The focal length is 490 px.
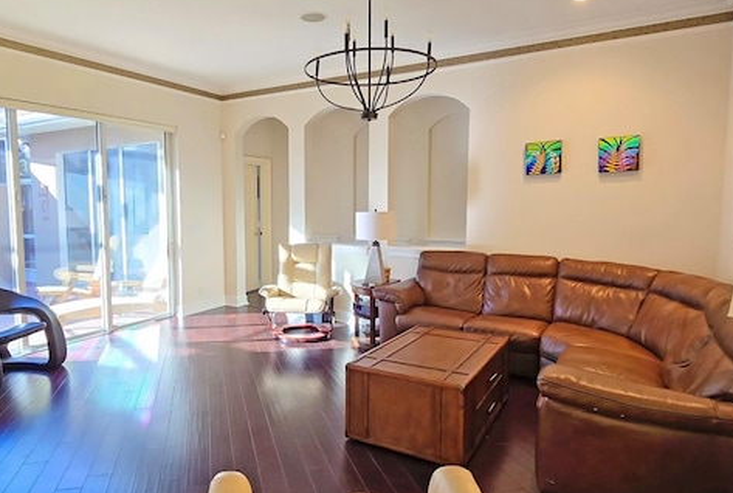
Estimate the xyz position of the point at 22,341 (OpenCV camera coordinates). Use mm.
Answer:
(-3328, 922, 4449)

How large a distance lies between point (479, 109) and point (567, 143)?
2.96 feet

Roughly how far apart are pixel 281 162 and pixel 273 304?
3.36 m

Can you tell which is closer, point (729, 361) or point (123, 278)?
point (729, 361)

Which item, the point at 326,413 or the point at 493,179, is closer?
the point at 326,413

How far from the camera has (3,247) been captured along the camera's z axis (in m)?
4.14

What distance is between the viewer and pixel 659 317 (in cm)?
375

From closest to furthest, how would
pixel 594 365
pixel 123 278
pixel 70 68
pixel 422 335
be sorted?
pixel 594 365 → pixel 422 335 → pixel 70 68 → pixel 123 278

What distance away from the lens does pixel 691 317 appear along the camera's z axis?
135 inches

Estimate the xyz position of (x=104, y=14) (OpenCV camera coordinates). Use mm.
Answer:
(-2105, -1862, 3702)

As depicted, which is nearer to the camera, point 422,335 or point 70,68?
point 422,335

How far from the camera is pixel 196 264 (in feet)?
20.2

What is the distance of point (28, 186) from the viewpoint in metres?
4.28

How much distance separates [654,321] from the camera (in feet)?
12.4

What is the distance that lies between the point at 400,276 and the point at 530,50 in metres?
2.62

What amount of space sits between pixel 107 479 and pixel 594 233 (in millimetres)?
4254

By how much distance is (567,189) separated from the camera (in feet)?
15.4

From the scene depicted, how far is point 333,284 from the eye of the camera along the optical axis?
582cm

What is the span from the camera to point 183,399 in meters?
3.54

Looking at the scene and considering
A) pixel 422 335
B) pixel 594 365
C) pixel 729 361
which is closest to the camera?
pixel 729 361

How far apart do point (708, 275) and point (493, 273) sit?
1.66 metres

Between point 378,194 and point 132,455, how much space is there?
370 cm

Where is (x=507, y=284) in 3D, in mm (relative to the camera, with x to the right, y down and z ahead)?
(1288, 347, 4668)
